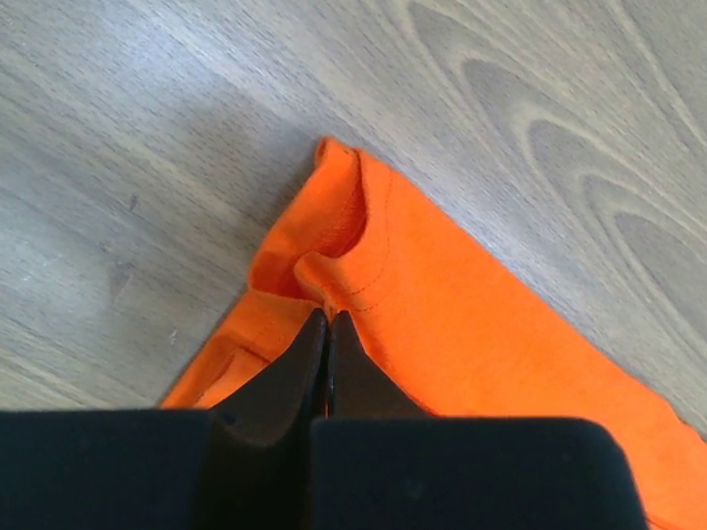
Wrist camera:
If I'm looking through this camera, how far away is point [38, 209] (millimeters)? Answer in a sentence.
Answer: The distance from the camera to point [38, 209] is 156 mm.
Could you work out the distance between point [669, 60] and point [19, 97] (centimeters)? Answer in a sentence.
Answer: Point [19, 97] lies at a distance from point [669, 60] of about 23.3 cm.
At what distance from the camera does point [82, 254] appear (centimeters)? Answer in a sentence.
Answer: In this image, the depth of point [82, 254] is roughly 16.2 cm.
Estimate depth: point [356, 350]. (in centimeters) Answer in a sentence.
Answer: Point [356, 350] is at a depth of 11.2 cm.
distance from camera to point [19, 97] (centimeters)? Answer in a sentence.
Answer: The distance between the lens and point [19, 97] is 14.8 cm.
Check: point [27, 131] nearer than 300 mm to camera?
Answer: yes
